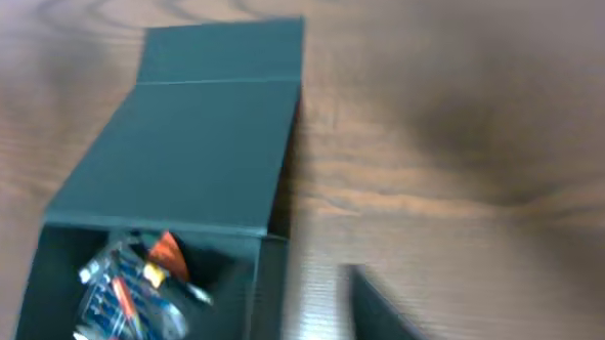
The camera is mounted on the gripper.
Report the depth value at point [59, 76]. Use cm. Somewhere near 41.3 centimeters.
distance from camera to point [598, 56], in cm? Approximately 30.7 centimeters.
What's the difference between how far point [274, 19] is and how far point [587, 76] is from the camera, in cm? Approximately 7.0 centimeters.
